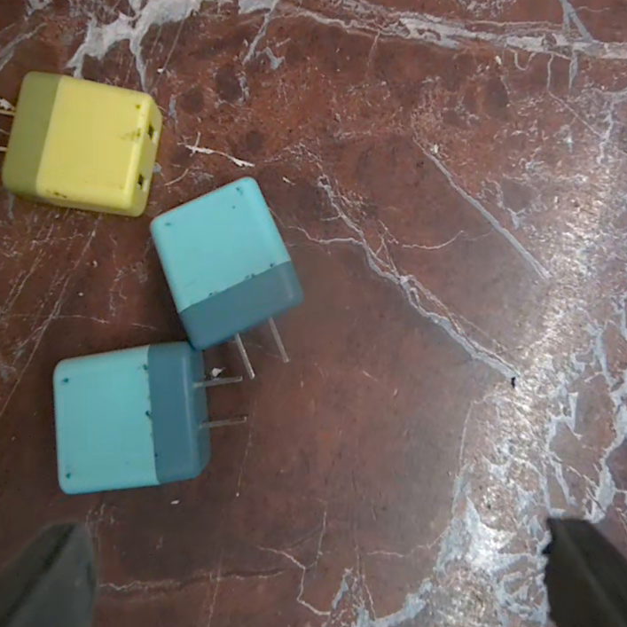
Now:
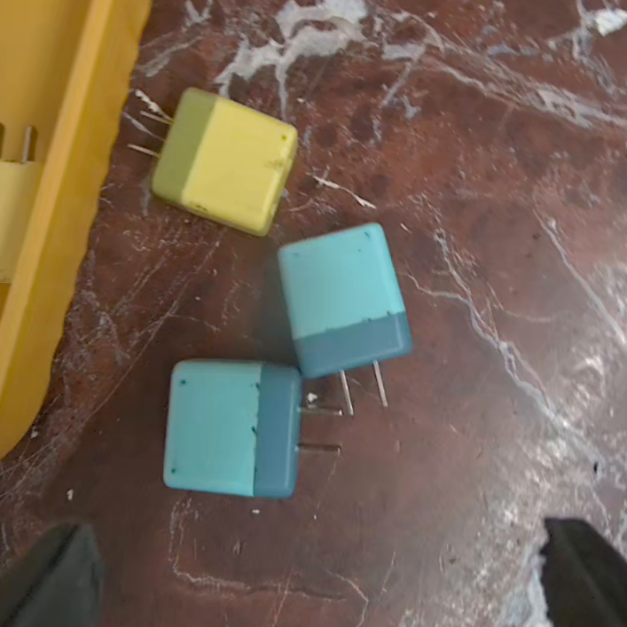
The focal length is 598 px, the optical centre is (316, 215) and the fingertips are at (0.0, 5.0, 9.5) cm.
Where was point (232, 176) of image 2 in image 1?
[87, 156]
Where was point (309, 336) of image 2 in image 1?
[194, 306]
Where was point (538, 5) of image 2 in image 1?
out of view
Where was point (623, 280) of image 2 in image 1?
[512, 191]
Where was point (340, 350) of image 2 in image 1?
[229, 314]
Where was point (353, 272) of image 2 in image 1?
[230, 231]
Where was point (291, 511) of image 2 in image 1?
[211, 493]
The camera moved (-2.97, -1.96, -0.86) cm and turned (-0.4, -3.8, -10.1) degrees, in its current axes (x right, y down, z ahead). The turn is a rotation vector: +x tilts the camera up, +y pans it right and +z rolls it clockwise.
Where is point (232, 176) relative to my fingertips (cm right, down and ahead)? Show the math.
Same point in image 1: (87, 156)
Lens distortion: small
Corrected for the turn = (87, 156) rotated by (0.4, 3.8, 10.1) degrees = (145, 118)
Disparity in x = 145 − 232 = -87 px
Pixels from centre = 145 − 316 = -171 px
Depth = (focal length × move right − pixels from centre × move ahead) / disparity = (598 × (-2.97) − (-171) × (-0.86)) / (-87) = (-1776.06 − 147.06) / (-87) = -1923.12 / (-87) = 22.1 cm
Right of the camera = (x − centre x) × depth / focal length = (232 − 316) × 22.1 / 598 = -3.1 cm
Down from the camera = (y − centre y) × depth / focal length = (176 − 215) × 22.1 / 598 = -1.4 cm
From the fingertips = (right, down, depth) − fingertips = (-3.1, -1.4, 22.1) − (0.0, 5.0, 9.5) = (-3.1, -6.4, 12.6) cm
Between the fingers? no
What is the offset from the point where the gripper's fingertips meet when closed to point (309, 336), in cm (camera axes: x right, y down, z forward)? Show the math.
Same point in image 1: (194, 306)
Lens distortion: small
Corrected for the turn = (194, 306) rotated by (0.4, 3.8, 10.1) degrees = (221, 282)
Disparity in x = 221 − 309 = -88 px
Pixels from centre = 221 − 316 = -95 px
Depth = (focal length × move right − pixels from centre × move ahead) / disparity = (598 × (-2.97) − (-95) × (-0.86)) / (-88) = (-1776.06 − 81.7) / (-88) = -1857.76 / (-88) = 21.1 cm
Right of the camera ≈ -0.2 cm
Down from the camera ≈ 4.0 cm
From the fingertips = (right, down, depth) − fingertips = (-0.2, 4.0, 21.1) − (0.0, 5.0, 9.5) = (-0.2, -1.0, 11.6) cm
Between the fingers? no
